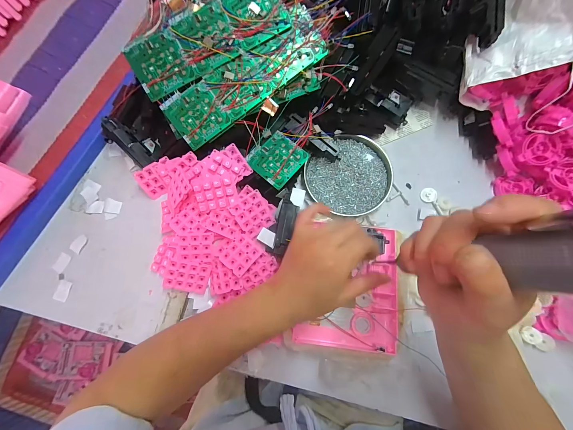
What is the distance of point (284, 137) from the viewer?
1.261 feet

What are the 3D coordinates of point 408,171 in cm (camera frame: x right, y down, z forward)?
(20.5, -7.3, 41.6)

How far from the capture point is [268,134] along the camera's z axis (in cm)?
38.5

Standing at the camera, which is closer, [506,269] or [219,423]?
[506,269]

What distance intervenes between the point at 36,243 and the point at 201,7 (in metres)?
0.438

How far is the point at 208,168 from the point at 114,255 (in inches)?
8.38

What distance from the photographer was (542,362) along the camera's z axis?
0.350 m

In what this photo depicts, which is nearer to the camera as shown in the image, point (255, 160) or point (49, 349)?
point (255, 160)

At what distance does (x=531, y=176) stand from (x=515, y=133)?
0.075m

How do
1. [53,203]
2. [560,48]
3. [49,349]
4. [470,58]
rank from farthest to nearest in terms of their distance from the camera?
[49,349] → [53,203] → [470,58] → [560,48]

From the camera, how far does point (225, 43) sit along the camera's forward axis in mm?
331

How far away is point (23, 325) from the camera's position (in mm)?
926

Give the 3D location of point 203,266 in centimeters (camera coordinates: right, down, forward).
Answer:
(-12.1, 7.4, 36.0)

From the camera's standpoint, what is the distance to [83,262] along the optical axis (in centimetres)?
39.4

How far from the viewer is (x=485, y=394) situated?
0.692 feet

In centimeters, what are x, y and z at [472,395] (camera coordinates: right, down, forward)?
(16.9, 16.3, 22.5)

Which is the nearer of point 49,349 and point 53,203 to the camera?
point 53,203

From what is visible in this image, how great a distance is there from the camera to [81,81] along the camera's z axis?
0.438m

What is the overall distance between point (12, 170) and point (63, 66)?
0.222 meters

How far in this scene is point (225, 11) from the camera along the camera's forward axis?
12.70 inches

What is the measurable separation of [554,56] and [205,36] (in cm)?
44.1

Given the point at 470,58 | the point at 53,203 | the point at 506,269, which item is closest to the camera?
the point at 506,269

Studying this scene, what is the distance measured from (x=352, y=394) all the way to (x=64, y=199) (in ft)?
1.784
